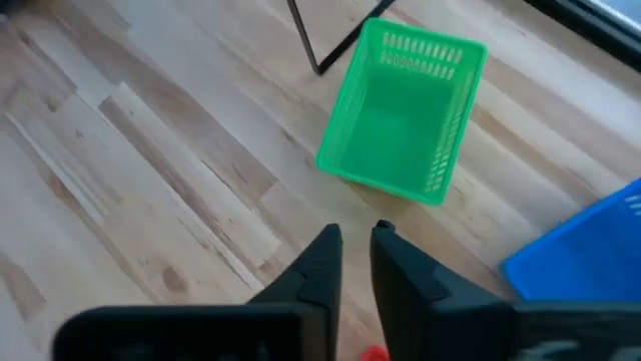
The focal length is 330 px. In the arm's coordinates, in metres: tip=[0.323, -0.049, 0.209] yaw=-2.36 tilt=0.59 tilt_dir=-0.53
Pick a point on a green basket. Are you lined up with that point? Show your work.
Green basket: at (391, 145)
Where the gripper would land: (375, 245)
Offset right in the picture ≈ 0.018 m
Offset up in the picture ≈ 0.102 m
Picture right, in the arm's axes = (cos(yaw), sin(yaw)) = (cos(-2.36), sin(-2.36)) = (-0.710, -0.704)
Picture up, in the arm's axes = (-sin(yaw), cos(yaw)) = (0.704, -0.710)
Move = offset right × picture right + offset up × picture up = 0.018 × (-0.710, -0.704) + 0.102 × (0.704, -0.710) = (0.059, -0.085) m
New position = tip + move = (0.323, -0.049) + (0.059, -0.085) = (0.382, -0.134) m
Distance to move = √(0.059² + (-0.085)²) = 0.103 m
Lined up (within 0.02 m)? 0.103 ≥ 0.02, so no
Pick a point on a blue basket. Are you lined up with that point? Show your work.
Blue basket: at (577, 265)
Where the gripper would land: (375, 245)
Offset right in the picture ≈ 0.184 m
Offset up in the picture ≈ -0.018 m
Picture right, in the arm's axes = (cos(yaw), sin(yaw)) = (cos(-2.36), sin(-2.36)) = (-0.710, -0.704)
Picture up, in the arm's axes = (-sin(yaw), cos(yaw)) = (0.704, -0.710)
Move = offset right × picture right + offset up × picture up = 0.184 × (-0.710, -0.704) + (-0.018) × (0.704, -0.710) = (-0.143, -0.117) m
New position = tip + move = (0.323, -0.049) + (-0.143, -0.117) = (0.180, -0.166) m
Distance to move = √((-0.143)² + (-0.117)²) = 0.185 m
Lined up (within 0.02 m)? 0.185 ≥ 0.02, so no
